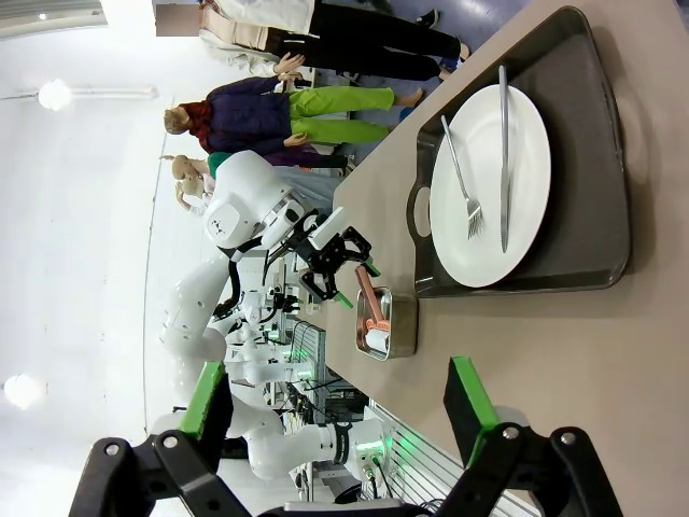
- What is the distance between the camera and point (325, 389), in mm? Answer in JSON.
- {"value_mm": 2173}
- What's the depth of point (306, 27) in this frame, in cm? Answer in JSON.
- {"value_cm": 155.7}
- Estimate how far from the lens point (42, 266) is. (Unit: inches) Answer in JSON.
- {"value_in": 138.9}
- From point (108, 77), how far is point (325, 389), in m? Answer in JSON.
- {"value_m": 4.342}
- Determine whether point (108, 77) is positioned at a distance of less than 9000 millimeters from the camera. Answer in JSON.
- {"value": true}
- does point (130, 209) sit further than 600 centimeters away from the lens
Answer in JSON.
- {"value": false}
